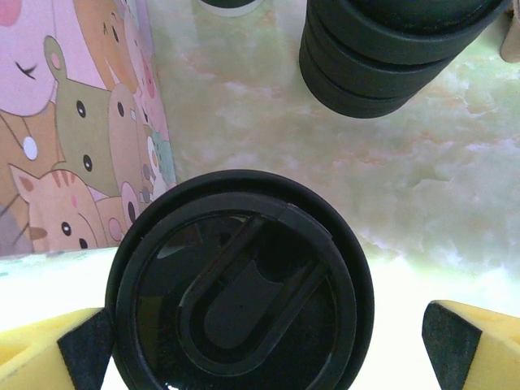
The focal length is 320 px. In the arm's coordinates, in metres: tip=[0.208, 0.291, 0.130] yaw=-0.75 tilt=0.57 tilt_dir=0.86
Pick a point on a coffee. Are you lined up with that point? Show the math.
Coffee: pixel (239, 296)
Spot straight below the gripper: (268, 319)
Offset right in the picture: about -0.009 m
Offset up in the picture: about 0.007 m
Picture right, in the arm's axes = (cos(yaw), sin(yaw)) = (cos(-0.75), sin(-0.75)) = (0.732, -0.682)
Picture up, in the arm's axes = (-sin(yaw), cos(yaw)) = (0.682, 0.732)
Move = offset right * picture right + offset up * picture up = -0.009 * (0.732, -0.682) + 0.007 * (0.682, 0.732) = (-0.002, 0.011) m
Goal = tip + move = (0.208, 0.291) + (-0.002, 0.011) = (0.206, 0.302) m
Length of the move = sqrt((-0.002)^2 + 0.011^2) = 0.011 m
Lined up (within 0.02 m)? 0.011 < 0.02, so yes
